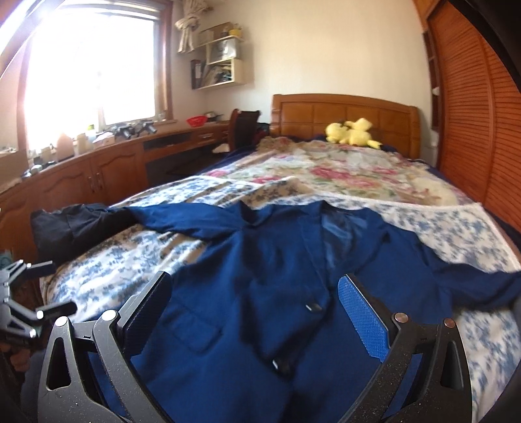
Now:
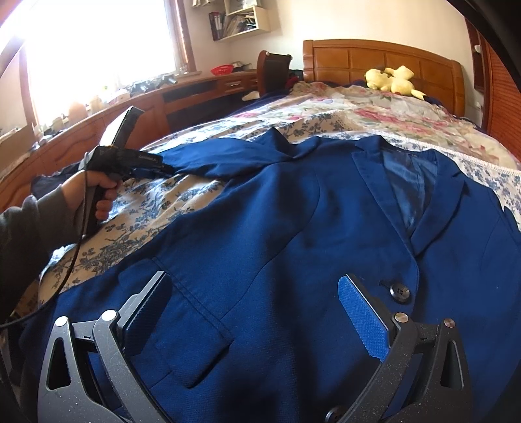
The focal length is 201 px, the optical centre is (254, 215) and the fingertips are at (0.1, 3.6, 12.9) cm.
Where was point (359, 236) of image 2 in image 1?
[293, 277]
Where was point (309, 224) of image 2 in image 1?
[262, 272]
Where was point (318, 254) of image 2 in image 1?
[268, 289]
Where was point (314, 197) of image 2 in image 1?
[266, 255]
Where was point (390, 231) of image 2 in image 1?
[314, 274]
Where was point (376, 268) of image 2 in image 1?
[300, 296]
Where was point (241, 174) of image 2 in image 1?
[217, 237]
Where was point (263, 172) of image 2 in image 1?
[233, 237]
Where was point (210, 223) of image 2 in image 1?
[201, 272]
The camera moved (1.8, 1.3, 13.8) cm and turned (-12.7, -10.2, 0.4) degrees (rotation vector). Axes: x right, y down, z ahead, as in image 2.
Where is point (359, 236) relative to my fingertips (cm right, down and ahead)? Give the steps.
Match in image 1: (293, 277)
Lens distortion: too large to triangulate
Estimated depth: about 17.9 cm
Right of the camera: about 10.3 cm
Down from the camera: about 2.0 cm
From the fingertips = (right, down, depth) - fingertips = (10.3, 2.0, 17.9) - (0.1, 3.6, 12.9) = (10.2, -1.6, 5.0) cm
Between the fingers? no
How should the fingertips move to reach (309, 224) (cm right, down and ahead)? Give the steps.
Match in image 1: (262, 272)
Lens distortion: too large to triangulate
Estimated depth: about 19.4 cm
Right of the camera = (x - centre x) * depth / focal length = (309 - 254) * 19.4 / 201 = 5.3 cm
Down from the camera = (y - centre y) * depth / focal length = (224 - 215) * 19.4 / 201 = 0.9 cm
From the fingertips = (right, down, depth) - fingertips = (5.3, 0.9, 19.4) - (0.1, 3.6, 12.9) = (5.2, -2.7, 6.5) cm
Between the fingers? no
